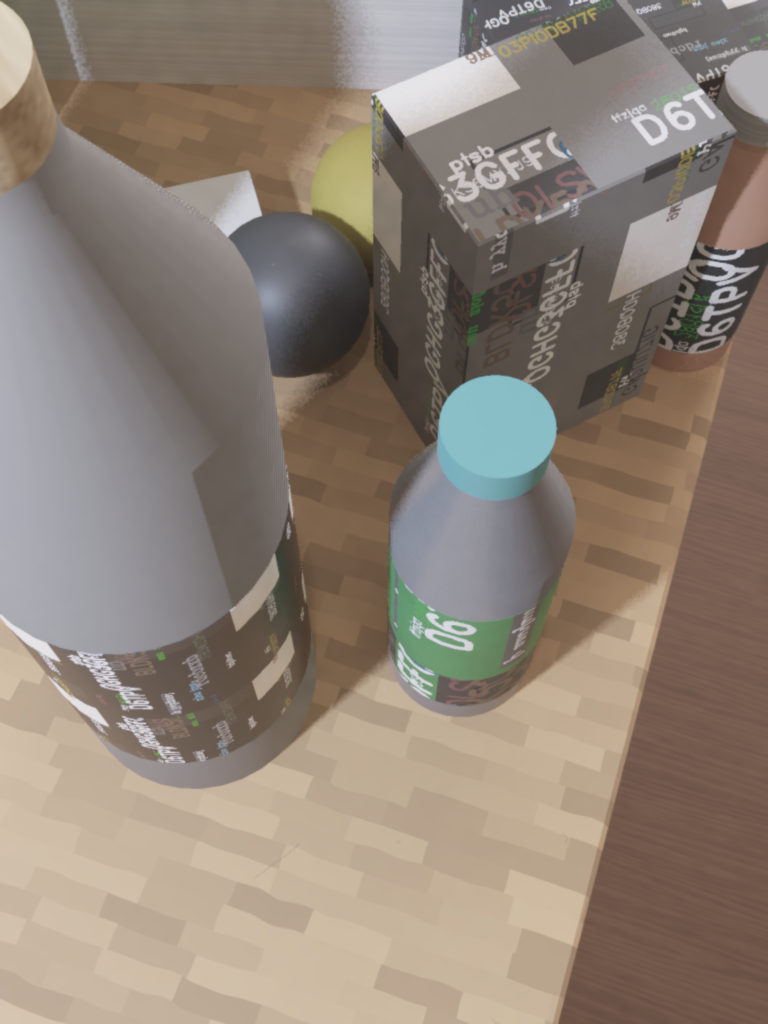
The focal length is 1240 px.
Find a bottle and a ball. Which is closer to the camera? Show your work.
Bottle: at (476, 549), depth ~ 34.2 cm
Ball: at (305, 289), depth ~ 47.4 cm
Comparison: 34.2 < 47.4
Answer: bottle
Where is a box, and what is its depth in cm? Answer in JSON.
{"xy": [538, 213], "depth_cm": 36.6}
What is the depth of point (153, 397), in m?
0.237
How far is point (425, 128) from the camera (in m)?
0.380
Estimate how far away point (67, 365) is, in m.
0.225
